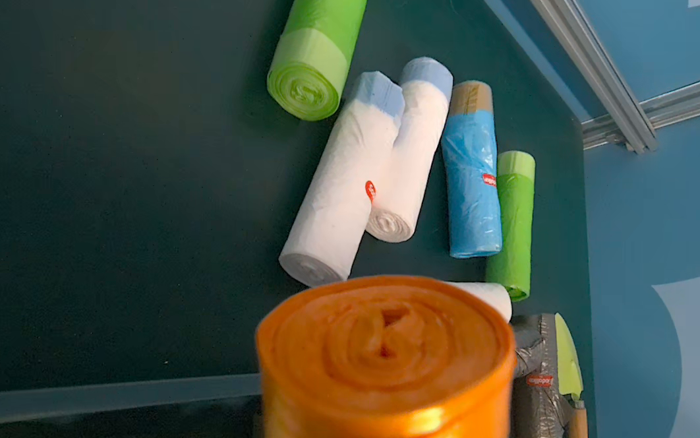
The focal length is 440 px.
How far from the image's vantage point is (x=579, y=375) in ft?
1.746

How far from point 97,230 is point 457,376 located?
0.204m

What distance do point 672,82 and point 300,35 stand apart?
59.8cm

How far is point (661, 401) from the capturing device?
0.550m

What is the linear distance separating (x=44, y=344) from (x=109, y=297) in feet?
0.098

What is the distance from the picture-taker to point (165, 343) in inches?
8.92

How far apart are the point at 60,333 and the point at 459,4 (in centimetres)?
46.1

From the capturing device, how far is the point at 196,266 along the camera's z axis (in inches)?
9.59

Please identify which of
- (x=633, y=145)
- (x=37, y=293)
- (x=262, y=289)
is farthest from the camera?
(x=633, y=145)

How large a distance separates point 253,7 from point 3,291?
0.203 metres

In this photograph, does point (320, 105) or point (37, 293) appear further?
point (320, 105)

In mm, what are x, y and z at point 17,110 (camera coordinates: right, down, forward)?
(-142, -43, 204)

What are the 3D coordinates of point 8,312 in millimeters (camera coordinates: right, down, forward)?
(-138, 36, 189)

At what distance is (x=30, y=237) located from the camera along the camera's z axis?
199 millimetres

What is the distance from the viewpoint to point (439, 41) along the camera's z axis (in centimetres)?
44.6

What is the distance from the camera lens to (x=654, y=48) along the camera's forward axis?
1.841 ft

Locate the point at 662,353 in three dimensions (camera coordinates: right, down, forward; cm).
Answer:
(42.3, 17.0, 56.0)

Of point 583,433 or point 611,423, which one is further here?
point 611,423

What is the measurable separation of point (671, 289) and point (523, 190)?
0.329 m

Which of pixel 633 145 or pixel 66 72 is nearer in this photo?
pixel 66 72

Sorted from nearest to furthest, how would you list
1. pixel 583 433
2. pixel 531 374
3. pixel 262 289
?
1. pixel 262 289
2. pixel 531 374
3. pixel 583 433

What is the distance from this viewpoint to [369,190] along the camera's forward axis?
0.282 meters

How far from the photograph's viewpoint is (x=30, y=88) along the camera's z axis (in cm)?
20.9
